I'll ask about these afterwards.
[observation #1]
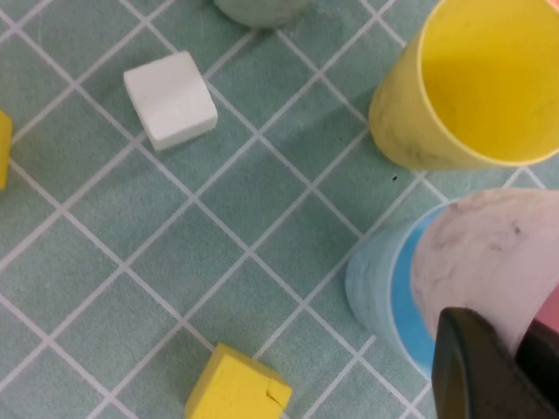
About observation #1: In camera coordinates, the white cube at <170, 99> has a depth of 254 mm.
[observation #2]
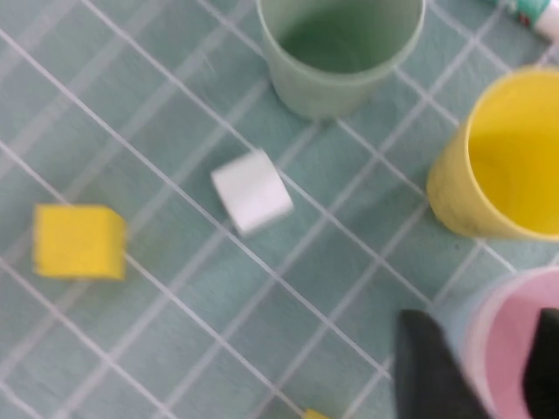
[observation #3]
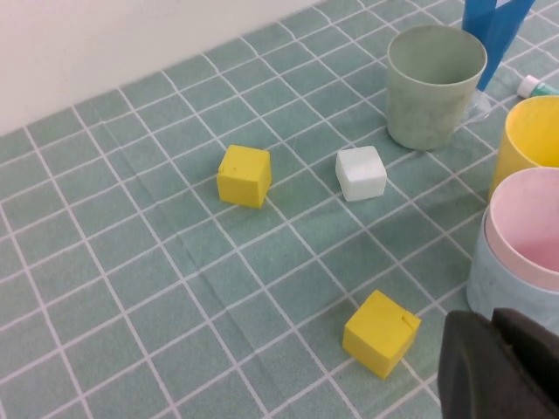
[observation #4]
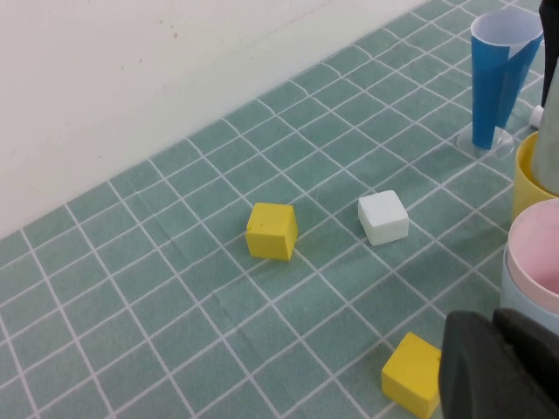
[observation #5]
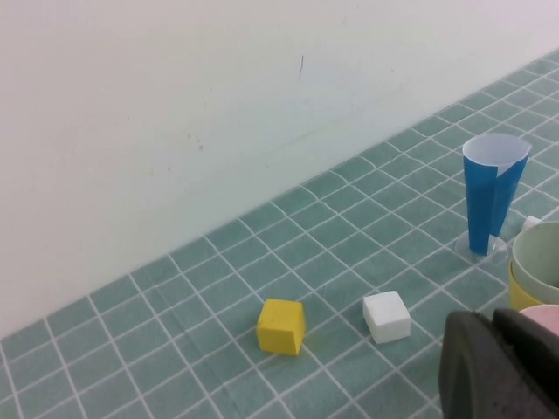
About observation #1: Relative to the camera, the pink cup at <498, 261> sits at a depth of 107 mm.
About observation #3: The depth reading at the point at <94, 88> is 556 mm.
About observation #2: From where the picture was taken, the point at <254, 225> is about 298 mm away.
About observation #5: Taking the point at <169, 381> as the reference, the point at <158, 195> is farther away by 111 mm.
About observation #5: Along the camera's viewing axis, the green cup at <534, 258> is 451 mm out.
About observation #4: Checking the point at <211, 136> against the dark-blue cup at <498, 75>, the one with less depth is the dark-blue cup at <498, 75>.
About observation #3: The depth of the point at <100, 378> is 367 mm.
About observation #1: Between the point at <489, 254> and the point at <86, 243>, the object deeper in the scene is the point at <86, 243>.
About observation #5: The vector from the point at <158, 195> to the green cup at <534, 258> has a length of 391 mm.
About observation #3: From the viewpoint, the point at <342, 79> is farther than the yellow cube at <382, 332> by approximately 224 mm.
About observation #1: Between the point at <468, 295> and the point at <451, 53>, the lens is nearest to the point at <468, 295>.
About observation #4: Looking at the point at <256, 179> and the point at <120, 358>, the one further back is the point at <256, 179>.
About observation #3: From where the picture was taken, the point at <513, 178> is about 322 mm away.
